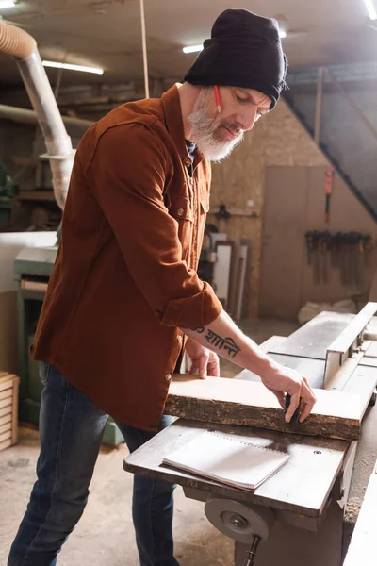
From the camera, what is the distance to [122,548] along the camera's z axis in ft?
6.50

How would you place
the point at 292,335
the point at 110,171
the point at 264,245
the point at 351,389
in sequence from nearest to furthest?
the point at 110,171
the point at 351,389
the point at 292,335
the point at 264,245

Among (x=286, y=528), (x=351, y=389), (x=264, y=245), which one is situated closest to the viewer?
(x=286, y=528)

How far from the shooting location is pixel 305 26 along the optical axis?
466 cm

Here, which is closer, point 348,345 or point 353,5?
point 348,345

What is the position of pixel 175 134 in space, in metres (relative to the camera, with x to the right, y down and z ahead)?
(-0.03, -0.34, 1.23)

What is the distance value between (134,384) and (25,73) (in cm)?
255

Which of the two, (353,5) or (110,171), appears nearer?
(110,171)

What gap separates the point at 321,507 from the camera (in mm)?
909

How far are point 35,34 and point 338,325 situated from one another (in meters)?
4.29

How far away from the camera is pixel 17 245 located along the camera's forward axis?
3078 millimetres

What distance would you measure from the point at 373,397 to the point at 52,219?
554 cm

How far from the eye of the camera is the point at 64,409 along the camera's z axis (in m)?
1.25

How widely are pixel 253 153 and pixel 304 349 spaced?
4.33 meters

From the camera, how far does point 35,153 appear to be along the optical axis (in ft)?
23.9

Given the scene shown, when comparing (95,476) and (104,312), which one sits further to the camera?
(95,476)

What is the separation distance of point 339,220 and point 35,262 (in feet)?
12.6

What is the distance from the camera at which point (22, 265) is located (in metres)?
2.88

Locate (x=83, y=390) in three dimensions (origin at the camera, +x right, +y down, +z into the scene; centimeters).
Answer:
(-24, 25, 124)

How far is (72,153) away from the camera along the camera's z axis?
9.98 feet

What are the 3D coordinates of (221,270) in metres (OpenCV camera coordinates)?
(0.37, -0.14, 5.97)

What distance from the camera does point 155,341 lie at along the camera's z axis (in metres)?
1.24

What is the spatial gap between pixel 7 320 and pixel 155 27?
315 centimetres
